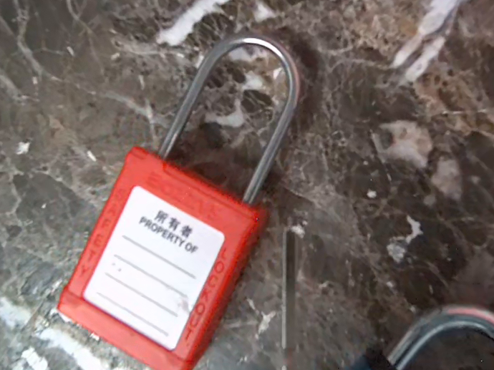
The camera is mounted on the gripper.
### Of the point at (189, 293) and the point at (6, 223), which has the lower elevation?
the point at (6, 223)

